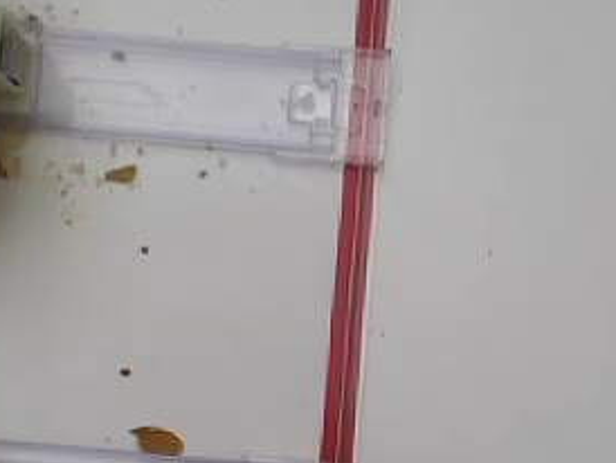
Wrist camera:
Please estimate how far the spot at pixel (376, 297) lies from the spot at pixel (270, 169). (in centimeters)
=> About 5.4 cm.
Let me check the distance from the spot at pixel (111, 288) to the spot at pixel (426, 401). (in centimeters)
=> About 10.7 cm.
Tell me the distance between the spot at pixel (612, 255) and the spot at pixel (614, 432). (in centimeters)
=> About 5.7 cm.
